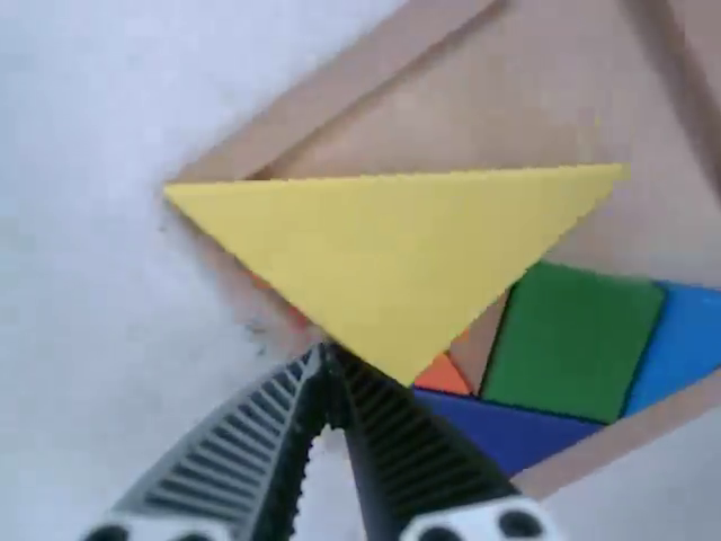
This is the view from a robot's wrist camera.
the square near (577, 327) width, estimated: 3.6 centimetres.
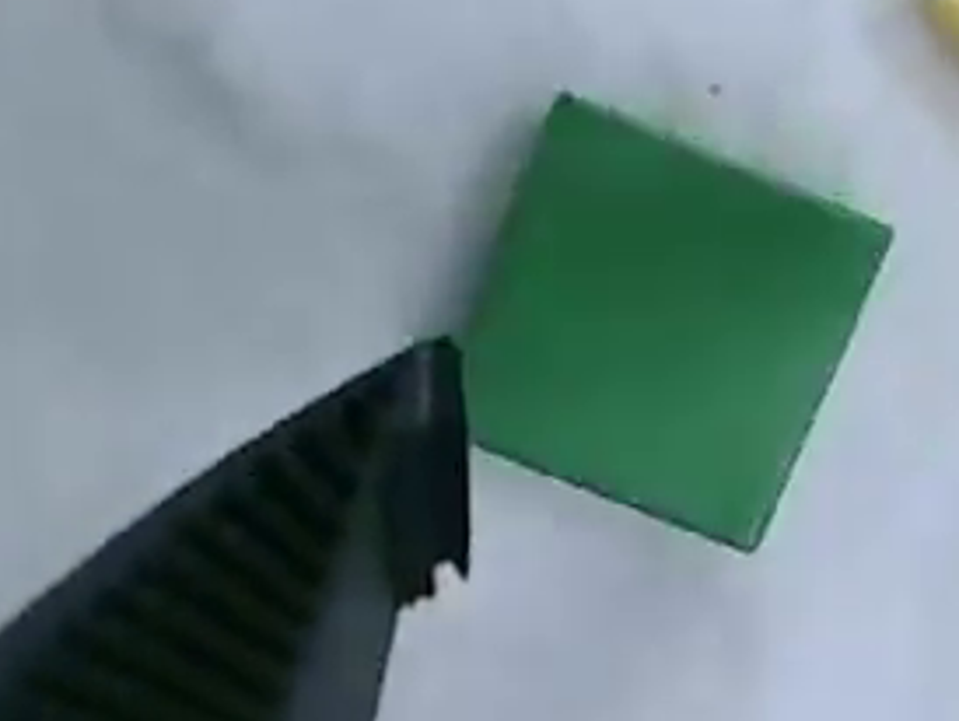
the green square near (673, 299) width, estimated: 3.6 centimetres.
